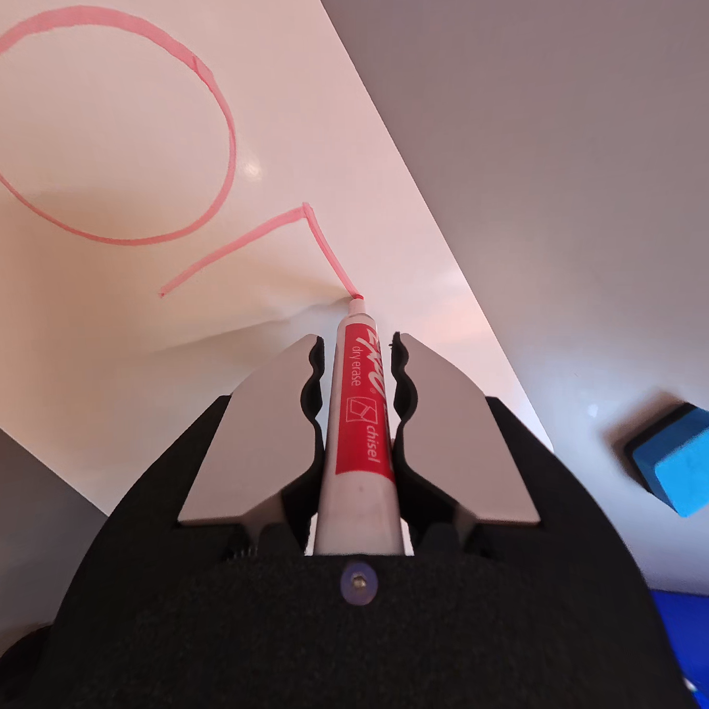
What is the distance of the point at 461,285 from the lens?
16.1 cm

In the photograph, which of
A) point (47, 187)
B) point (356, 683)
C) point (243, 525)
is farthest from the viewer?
point (47, 187)

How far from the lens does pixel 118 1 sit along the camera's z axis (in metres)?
0.121

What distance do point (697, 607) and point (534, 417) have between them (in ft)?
0.685

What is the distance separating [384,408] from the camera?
0.091 metres

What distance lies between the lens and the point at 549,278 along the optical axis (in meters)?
0.164

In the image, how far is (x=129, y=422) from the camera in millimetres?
165

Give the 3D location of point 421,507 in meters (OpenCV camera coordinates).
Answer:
(0.015, 0.034, 0.069)

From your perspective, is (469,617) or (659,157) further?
(659,157)

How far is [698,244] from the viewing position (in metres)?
0.166

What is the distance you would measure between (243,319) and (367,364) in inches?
3.20

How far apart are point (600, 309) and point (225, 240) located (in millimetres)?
194

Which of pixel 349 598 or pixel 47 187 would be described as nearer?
pixel 349 598

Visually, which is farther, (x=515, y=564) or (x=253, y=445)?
(x=253, y=445)

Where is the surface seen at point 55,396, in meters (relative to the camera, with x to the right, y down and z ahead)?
(-0.147, 0.021, 0.158)

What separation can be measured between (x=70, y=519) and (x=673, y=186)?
1.181 ft

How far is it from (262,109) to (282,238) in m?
0.050

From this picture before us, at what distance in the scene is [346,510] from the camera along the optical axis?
6.5 centimetres

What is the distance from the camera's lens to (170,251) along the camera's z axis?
0.145m

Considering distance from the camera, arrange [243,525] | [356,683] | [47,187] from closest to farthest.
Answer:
[356,683], [243,525], [47,187]

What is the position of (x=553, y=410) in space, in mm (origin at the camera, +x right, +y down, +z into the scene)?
(117, 33, 185)

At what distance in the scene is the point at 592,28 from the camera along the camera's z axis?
0.136 metres

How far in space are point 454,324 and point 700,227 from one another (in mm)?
135
